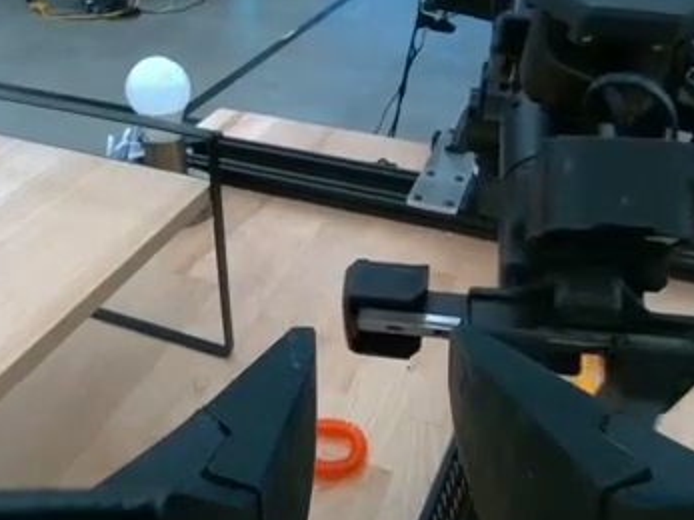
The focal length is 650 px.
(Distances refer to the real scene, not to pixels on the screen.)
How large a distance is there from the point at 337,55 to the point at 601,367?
3.376 metres

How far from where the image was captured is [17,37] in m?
3.491

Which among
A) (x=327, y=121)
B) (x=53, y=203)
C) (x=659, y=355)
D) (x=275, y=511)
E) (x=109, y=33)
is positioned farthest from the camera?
(x=109, y=33)

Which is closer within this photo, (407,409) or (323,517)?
(323,517)

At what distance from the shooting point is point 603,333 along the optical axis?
0.236 meters

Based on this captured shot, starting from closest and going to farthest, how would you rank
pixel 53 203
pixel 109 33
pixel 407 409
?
pixel 53 203 → pixel 407 409 → pixel 109 33

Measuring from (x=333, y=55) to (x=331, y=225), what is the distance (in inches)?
117.19

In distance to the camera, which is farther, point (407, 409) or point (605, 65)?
point (407, 409)

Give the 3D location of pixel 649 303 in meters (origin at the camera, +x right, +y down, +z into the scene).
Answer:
(0.256, 0.036, 0.562)

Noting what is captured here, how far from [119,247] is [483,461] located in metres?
0.293

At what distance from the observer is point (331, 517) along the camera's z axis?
38.3 cm

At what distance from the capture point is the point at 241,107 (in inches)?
111.53

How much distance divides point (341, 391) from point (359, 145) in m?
0.400

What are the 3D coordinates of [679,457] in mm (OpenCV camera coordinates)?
(33, 20, 66)

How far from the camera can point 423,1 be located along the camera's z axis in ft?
3.415

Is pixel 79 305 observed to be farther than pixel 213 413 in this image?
Yes

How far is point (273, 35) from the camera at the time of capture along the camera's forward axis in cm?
364.0

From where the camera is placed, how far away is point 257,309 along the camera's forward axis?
533mm

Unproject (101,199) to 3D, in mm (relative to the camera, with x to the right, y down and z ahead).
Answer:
(-149, -37, 384)

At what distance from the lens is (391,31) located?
376.3cm

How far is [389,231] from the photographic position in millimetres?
636

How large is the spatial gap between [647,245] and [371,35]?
3.699m

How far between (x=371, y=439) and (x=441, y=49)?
10.431ft
